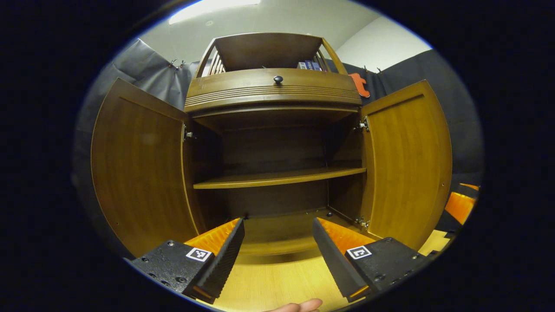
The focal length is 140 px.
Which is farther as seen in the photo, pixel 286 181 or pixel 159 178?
pixel 286 181

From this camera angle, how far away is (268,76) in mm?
340

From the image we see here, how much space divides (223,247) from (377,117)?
0.442 meters

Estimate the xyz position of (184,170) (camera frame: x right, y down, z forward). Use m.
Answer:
(-0.236, 0.035, 0.300)

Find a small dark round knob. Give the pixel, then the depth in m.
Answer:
(277, 79), 0.326 m

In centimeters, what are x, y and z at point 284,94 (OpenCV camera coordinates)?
(2.0, -19.6, 33.9)

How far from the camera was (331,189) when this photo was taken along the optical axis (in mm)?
675

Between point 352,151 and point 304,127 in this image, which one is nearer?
point 352,151

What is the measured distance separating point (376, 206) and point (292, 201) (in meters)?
0.456

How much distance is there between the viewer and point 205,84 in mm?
322

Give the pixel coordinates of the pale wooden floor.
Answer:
[273,281]

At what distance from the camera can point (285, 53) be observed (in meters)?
0.600

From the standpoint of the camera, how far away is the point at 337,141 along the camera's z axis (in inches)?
21.83

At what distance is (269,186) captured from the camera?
69.6 centimetres

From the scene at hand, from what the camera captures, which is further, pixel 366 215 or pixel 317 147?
pixel 317 147

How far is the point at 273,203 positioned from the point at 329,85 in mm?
653

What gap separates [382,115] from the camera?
0.910ft

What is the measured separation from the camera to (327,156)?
685mm

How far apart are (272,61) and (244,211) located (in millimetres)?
1025
